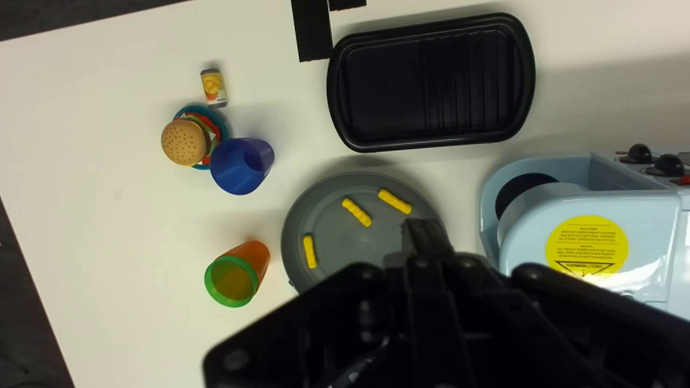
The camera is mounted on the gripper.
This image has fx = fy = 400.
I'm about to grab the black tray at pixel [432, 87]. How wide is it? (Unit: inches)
around 6.1 inches

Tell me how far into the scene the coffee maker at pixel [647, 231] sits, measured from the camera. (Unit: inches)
around 13.2 inches

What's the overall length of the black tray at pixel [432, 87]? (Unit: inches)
around 10.4 inches

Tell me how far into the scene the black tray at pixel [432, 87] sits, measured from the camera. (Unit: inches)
around 20.6 inches

